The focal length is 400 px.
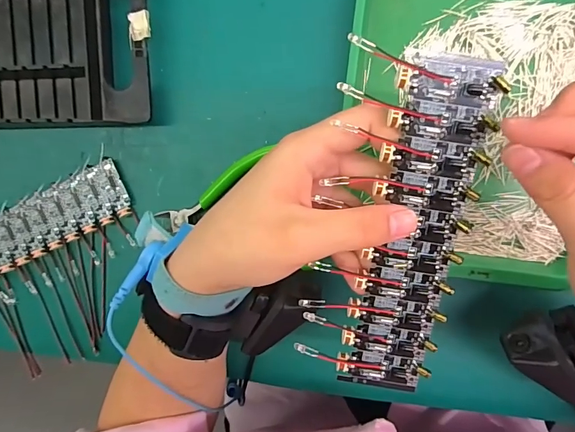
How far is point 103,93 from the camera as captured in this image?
279 mm

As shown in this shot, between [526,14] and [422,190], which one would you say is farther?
[526,14]

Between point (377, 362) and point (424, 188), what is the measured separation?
3.66 inches

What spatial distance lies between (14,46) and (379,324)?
32.2 centimetres

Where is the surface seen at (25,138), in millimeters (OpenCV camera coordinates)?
(-201, -59, 309)

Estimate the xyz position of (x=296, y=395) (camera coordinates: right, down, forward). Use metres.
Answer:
(0.010, 0.191, 0.427)

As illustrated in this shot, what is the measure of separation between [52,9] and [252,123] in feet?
0.559

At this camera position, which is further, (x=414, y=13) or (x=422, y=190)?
(x=414, y=13)

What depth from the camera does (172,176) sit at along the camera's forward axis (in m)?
0.295

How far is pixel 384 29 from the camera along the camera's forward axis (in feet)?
0.863

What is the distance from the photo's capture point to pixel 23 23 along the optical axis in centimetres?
29.5

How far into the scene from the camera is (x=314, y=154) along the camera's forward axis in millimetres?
178

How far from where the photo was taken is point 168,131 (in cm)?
29.0

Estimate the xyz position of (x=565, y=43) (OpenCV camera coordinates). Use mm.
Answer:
(175, -109, 253)

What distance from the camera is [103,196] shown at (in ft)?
0.990

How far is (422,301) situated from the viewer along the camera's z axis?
0.198 meters

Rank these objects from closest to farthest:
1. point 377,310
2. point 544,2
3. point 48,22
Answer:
1. point 377,310
2. point 544,2
3. point 48,22

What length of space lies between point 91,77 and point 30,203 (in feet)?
0.372

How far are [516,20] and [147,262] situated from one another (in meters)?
0.268

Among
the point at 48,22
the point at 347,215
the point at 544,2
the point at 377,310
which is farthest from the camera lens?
the point at 48,22

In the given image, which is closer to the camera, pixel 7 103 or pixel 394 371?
pixel 394 371

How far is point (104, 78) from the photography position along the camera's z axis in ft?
0.921

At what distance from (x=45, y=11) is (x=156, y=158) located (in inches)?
5.25
